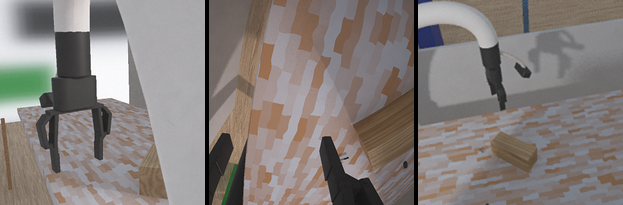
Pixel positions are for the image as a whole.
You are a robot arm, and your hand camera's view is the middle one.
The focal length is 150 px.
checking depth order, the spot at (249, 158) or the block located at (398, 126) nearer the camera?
The block located at (398, 126)
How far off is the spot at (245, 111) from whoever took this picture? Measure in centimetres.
113.8 centimetres
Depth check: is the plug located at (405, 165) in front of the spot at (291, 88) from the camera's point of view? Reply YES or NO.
NO
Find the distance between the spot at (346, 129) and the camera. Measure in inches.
9.4 inches
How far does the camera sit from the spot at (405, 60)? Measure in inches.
7.7 inches
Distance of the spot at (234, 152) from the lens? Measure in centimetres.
133.6 centimetres
